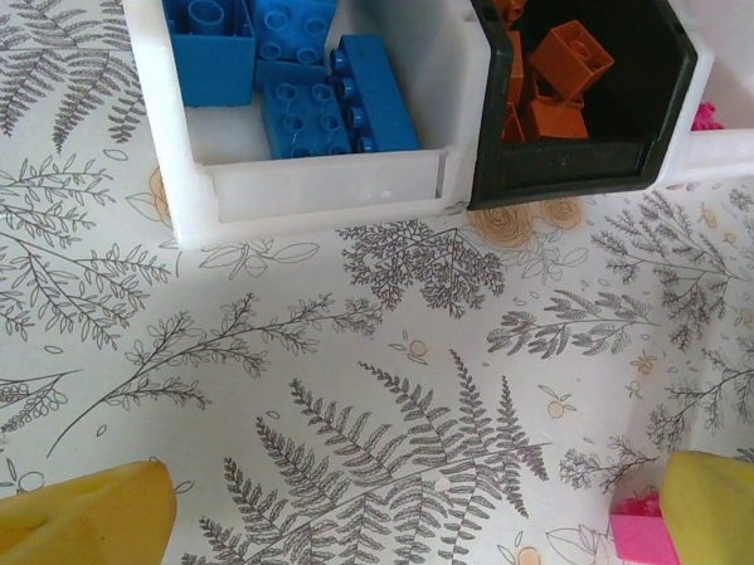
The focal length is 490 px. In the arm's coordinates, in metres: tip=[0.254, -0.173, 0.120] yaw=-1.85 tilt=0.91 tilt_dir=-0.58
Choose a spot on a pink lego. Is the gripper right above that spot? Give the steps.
Pink lego: at (642, 535)
Where the gripper would land: (317, 498)
Error right in the picture ~ 0.132 m
Error up in the picture ~ -0.015 m
Picture right, in the arm's axes = (cos(yaw), sin(yaw)) = (cos(-1.85), sin(-1.85)) = (-0.276, -0.961)
Picture up, in the arm's axes = (-sin(yaw), cos(yaw)) = (0.961, -0.276)
Move = error right * picture right + error up * picture up = 0.132 * (-0.276, -0.961) + (-0.015) * (0.961, -0.276) = (-0.051, -0.123) m
Target = tip + move = (0.254, -0.173) + (-0.051, -0.123) = (0.203, -0.296) m
Distance to move = sqrt((-0.051)**2 + (-0.123)**2) = 0.133 m
Lined up (within 0.02 m)? 0.133 >= 0.02, so no
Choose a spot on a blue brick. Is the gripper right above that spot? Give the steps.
Blue brick: at (361, 78)
Where the gripper would land: (317, 498)
Error right in the picture ~ 0.002 m
Error up in the picture ~ 0.172 m
Picture right, in the arm's axes = (cos(yaw), sin(yaw)) = (cos(-1.85), sin(-1.85)) = (-0.276, -0.961)
Picture up, in the arm's axes = (-sin(yaw), cos(yaw)) = (0.961, -0.276)
Move = error right * picture right + error up * picture up = 0.002 * (-0.276, -0.961) + 0.172 * (0.961, -0.276) = (0.165, -0.049) m
Target = tip + move = (0.254, -0.173) + (0.165, -0.049) = (0.419, -0.222) m
Distance to move = sqrt(0.165**2 + (-0.049)**2) = 0.172 m
Lined up (within 0.02 m)? 0.172 >= 0.02, so no
